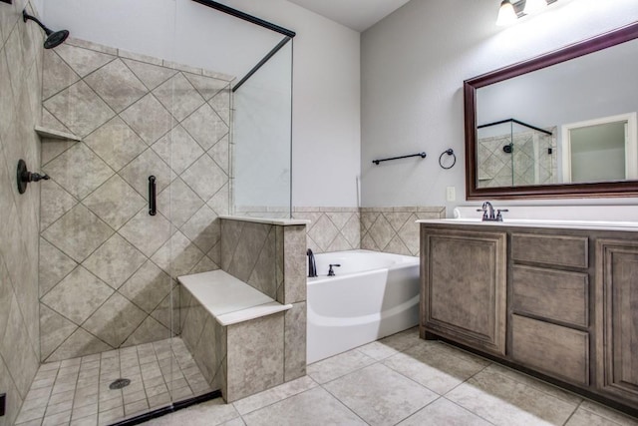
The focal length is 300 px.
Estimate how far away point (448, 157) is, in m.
2.45
